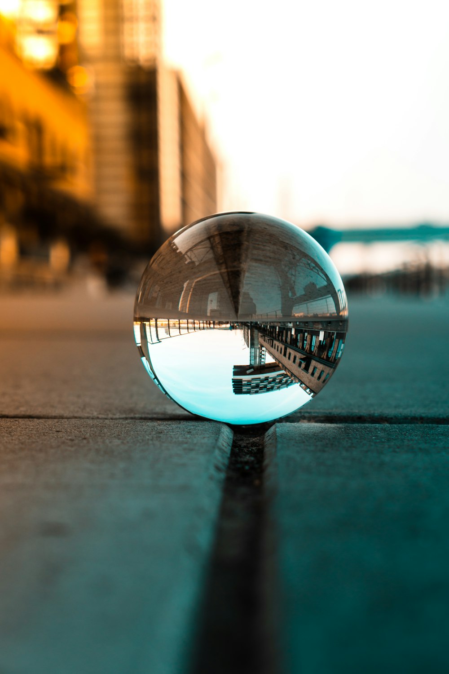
what is distance of the crystal sphere to the camera
Report lengths in centimeters. -> 32.3 centimeters.
The spot at (216,552) or the spot at (275,392), farther from camera? -> The spot at (275,392).
how about the spot at (175,310), is it farther than 20 centimeters from the camera -> Yes.
How far back from the lens is the spot at (310,338)? Report lengths in centimeters. -> 33.7 centimeters.
Find the distance between the spot at (310,338) and the crystal sphere located at (241,317). Report lengths in centimeters. -> 3.1 centimeters.
